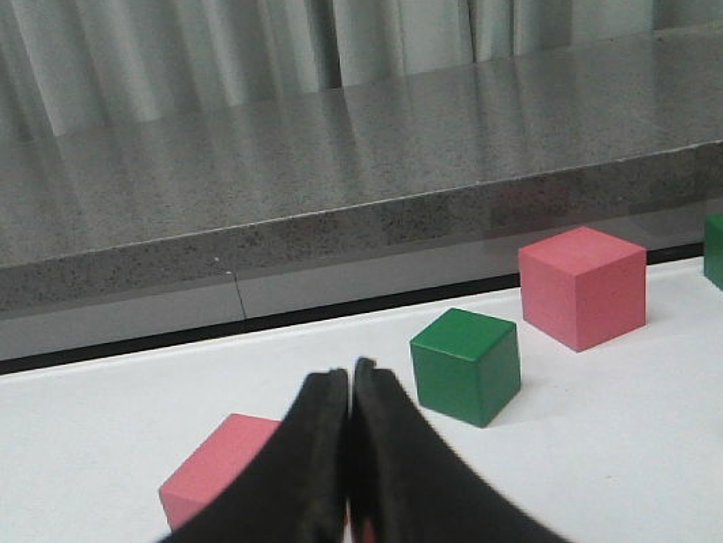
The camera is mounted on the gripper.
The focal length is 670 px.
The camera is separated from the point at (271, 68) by one hundred nine centimetres.
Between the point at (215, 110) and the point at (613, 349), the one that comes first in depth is the point at (613, 349).
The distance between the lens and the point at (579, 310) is forty-five centimetres.
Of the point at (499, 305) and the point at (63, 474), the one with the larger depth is the point at (499, 305).
